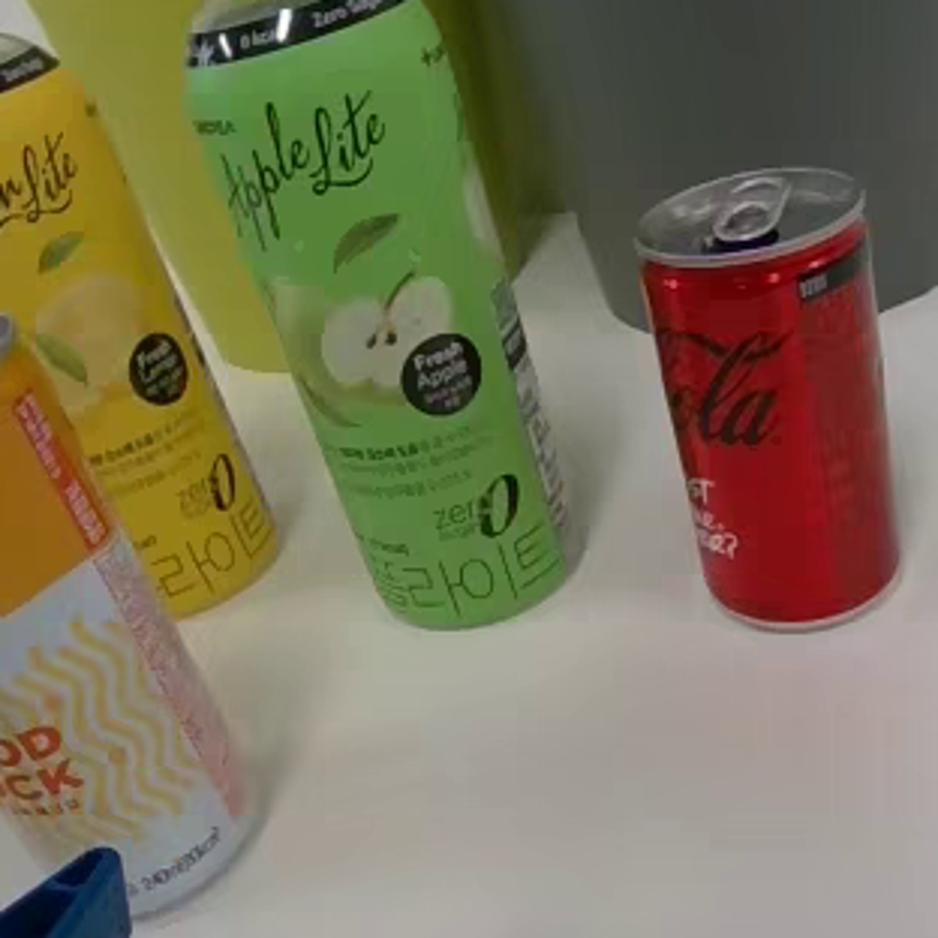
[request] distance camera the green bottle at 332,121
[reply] 10.3 in
